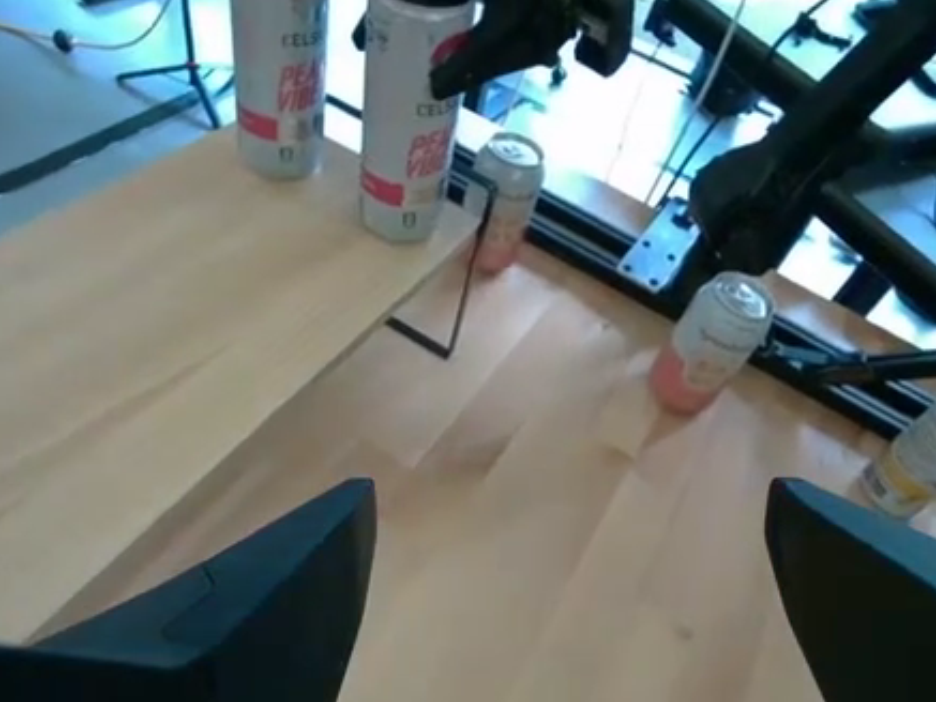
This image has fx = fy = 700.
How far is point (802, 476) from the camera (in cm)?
61.6
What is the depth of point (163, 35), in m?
2.341
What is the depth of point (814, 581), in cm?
9.1
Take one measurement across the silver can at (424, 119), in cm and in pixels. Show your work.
Real span ≈ 5.2 cm
Edges: (366, 116), (456, 121)
Apparent span = √((456 − 366)² + (121 − 116)²) = 90 px
